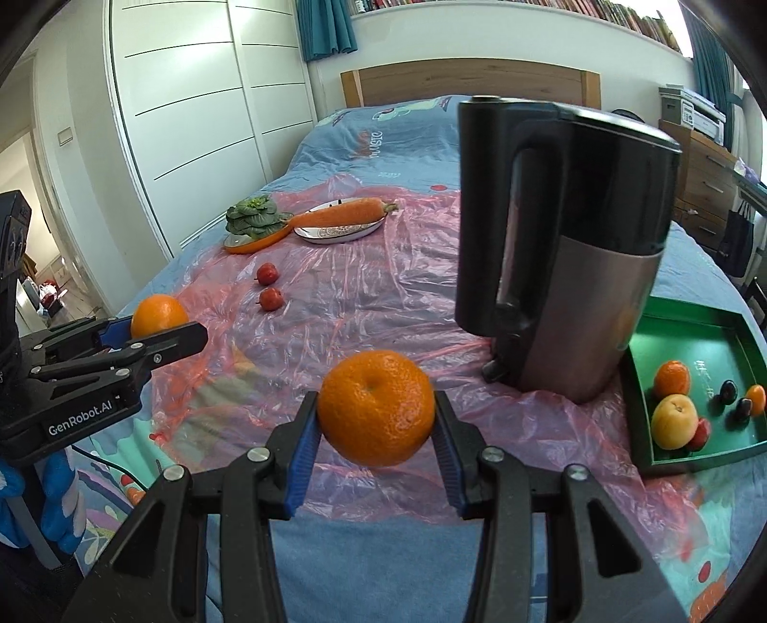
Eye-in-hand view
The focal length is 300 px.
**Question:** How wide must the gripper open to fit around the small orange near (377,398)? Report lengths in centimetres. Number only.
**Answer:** 4.2

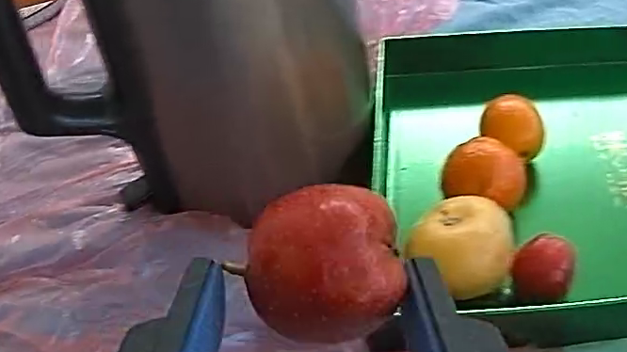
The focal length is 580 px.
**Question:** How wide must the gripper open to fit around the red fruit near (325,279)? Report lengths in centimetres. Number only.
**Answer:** 3.0

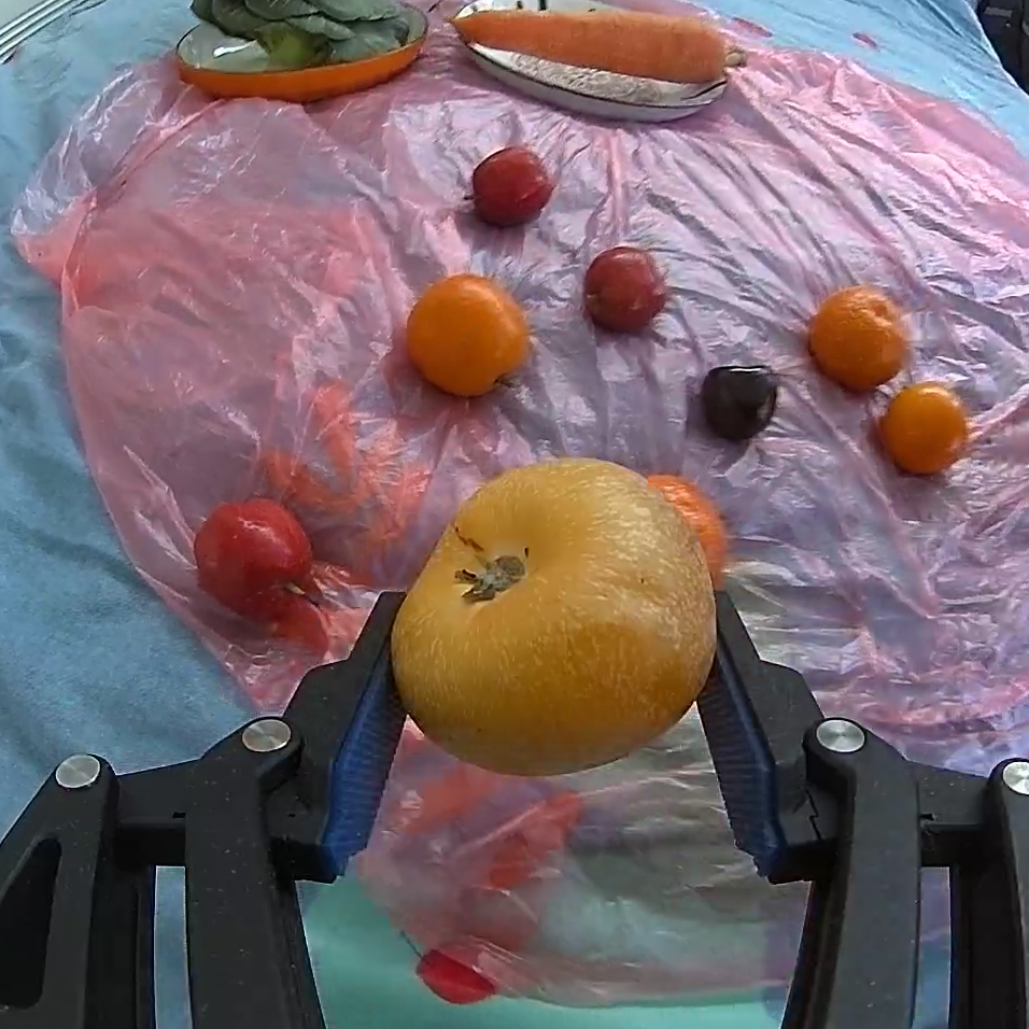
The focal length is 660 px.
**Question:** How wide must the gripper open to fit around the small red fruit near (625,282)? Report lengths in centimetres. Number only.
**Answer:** 3.1

